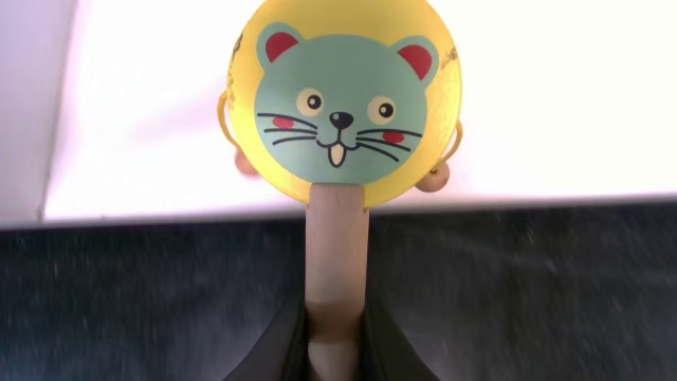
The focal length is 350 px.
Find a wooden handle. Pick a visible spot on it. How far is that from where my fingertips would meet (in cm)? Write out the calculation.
Where the fingertips would meet: pixel (337, 300), depth ≈ 9.9 cm
Wooden handle: pixel (336, 215), depth ≈ 7.8 cm
Ahead = object depth − fingertip depth = 7.8 − 9.9 = -2.1 cm
Right of the fingertips ≈ 0.0 cm
Down from the fingertips ≈ -2.6 cm
Distance = √(ahead² + right² + down²) = √((-2.1)² + 0.0² + (-2.6)²) = 3.3 cm
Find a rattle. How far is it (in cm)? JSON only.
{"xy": [340, 102], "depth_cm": 7.3}
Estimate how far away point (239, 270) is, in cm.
20.2
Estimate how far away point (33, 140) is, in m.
0.12
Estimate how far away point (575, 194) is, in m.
0.13
